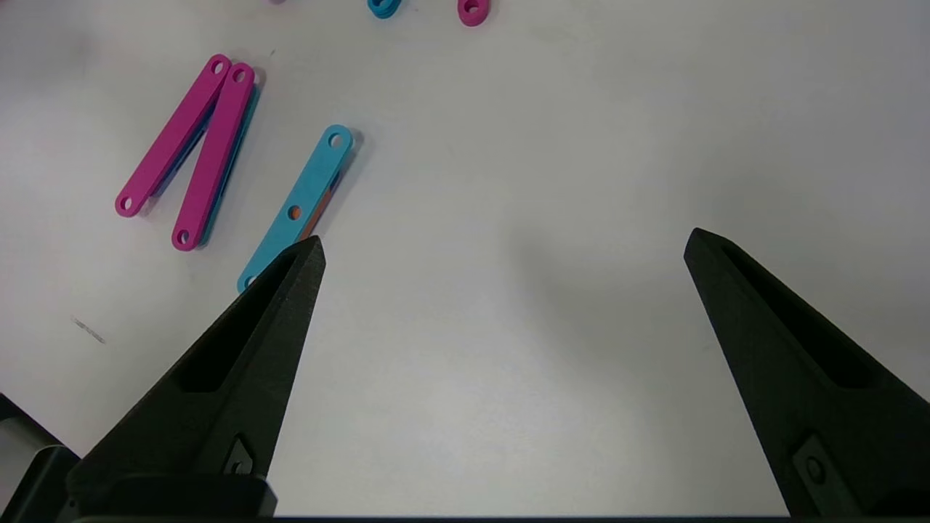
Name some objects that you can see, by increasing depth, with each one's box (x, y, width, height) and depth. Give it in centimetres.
1. blue plastic strip: [237, 125, 117, 168], 28.2 cm
2. pink plastic strip: [172, 63, 83, 188], 30.6 cm
3. pink plastic strip: [116, 54, 115, 163], 31.5 cm

